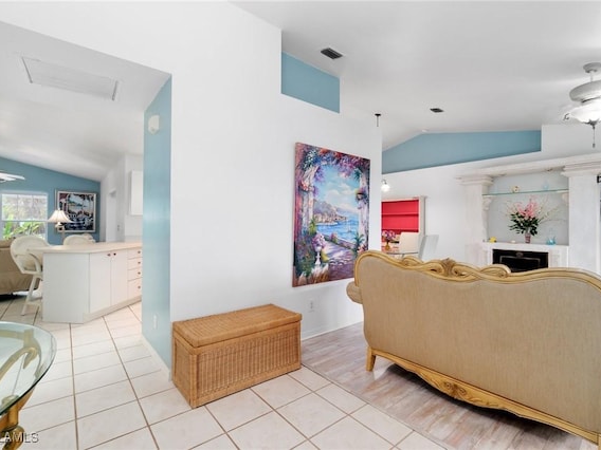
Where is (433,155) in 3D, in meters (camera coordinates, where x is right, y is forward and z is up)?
(3.03, 6.81, 1.58)

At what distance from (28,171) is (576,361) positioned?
1160 cm

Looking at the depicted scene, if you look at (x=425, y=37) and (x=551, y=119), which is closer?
(x=425, y=37)

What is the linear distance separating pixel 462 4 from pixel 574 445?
304cm

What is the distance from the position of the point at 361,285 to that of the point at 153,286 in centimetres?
187

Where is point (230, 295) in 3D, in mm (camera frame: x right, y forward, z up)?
(-625, 2685, -626)

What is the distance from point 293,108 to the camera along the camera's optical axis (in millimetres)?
3173

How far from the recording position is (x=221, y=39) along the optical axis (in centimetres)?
265

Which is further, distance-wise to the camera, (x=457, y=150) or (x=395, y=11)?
(x=457, y=150)

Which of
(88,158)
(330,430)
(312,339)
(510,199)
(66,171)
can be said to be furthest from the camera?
(66,171)

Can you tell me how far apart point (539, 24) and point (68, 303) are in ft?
18.4

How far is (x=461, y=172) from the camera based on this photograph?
6123 millimetres

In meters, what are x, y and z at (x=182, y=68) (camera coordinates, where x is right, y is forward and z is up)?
(-0.95, 2.43, 1.26)

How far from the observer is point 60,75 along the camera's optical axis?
2459 mm

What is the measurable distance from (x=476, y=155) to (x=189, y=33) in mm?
5772

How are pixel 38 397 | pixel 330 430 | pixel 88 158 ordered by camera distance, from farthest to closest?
pixel 88 158 > pixel 38 397 > pixel 330 430

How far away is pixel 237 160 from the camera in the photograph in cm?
272

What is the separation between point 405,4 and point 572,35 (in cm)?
147

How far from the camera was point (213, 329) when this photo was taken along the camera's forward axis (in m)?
2.22

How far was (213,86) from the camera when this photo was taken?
2588 millimetres

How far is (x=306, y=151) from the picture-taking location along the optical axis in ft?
10.6

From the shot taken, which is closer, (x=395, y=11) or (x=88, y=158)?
(x=395, y=11)

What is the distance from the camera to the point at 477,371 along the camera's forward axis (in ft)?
6.12
